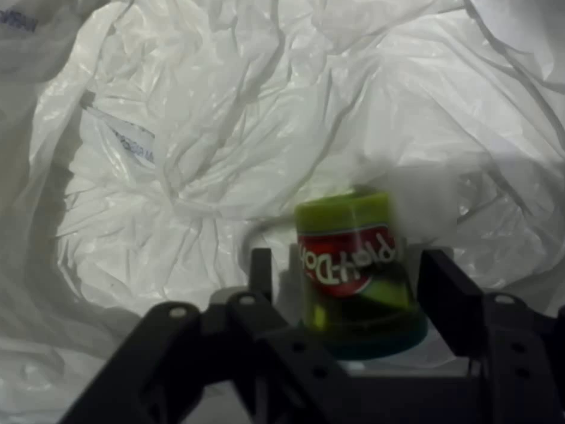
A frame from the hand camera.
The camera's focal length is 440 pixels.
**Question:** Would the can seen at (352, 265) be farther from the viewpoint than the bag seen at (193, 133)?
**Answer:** Nope

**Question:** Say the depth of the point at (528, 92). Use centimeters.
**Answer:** About 15.9 cm

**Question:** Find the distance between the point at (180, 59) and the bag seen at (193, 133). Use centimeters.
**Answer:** About 3.2 cm

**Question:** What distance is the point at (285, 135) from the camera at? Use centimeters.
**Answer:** About 18.2 cm

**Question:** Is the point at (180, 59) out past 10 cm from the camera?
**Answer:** Yep

